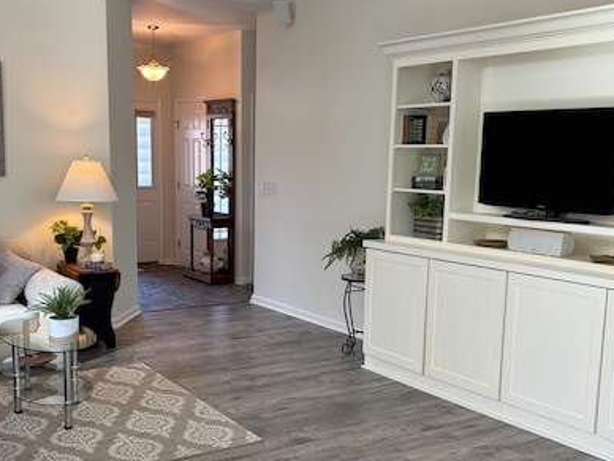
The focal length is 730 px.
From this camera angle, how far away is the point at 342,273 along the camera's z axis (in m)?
6.39

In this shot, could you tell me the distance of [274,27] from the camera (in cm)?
707

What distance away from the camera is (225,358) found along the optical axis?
5.42 metres

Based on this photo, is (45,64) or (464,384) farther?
(45,64)

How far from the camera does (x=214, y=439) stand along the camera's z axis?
3.82m

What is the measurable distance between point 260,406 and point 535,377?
1.61 metres

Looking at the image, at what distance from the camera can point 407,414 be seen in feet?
14.3

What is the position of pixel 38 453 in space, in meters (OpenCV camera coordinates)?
(-1.33, 1.11, 3.55)

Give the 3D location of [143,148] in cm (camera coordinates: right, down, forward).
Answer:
(-226, -113, 1020)

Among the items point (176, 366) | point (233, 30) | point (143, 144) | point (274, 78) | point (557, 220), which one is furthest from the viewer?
point (143, 144)

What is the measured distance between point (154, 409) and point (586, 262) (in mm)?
2628

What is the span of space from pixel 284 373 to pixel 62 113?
9.31ft

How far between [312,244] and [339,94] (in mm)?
1351

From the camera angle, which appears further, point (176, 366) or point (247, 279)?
point (247, 279)

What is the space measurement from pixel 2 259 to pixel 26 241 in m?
0.61

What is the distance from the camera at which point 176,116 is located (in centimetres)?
1011

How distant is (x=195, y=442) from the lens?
3.78 metres

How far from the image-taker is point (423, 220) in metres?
5.23

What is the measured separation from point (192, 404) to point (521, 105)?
278 cm

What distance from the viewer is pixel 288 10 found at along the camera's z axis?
6.79 metres

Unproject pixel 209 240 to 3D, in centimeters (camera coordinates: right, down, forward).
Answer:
(-115, 12, 865)

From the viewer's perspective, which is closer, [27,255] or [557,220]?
[557,220]

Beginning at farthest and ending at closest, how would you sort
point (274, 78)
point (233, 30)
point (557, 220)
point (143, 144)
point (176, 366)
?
point (143, 144), point (233, 30), point (274, 78), point (176, 366), point (557, 220)
